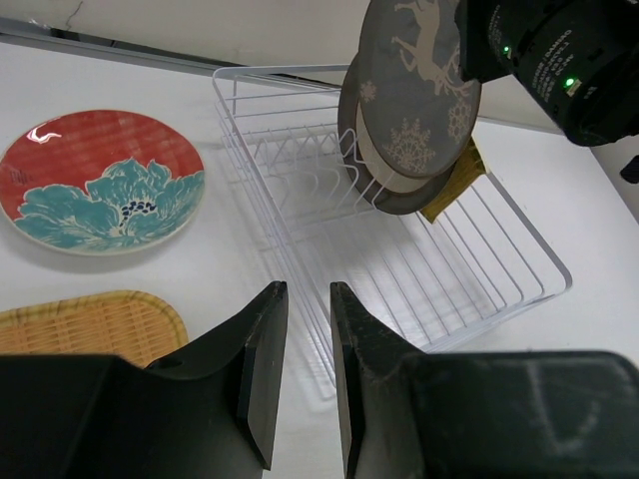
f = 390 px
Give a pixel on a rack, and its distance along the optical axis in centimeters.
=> (479, 259), 58.1 centimetres
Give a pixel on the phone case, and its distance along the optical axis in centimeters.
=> There isn't a phone case in this view.
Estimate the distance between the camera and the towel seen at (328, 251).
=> I can't see the towel here.
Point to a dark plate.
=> (419, 90)
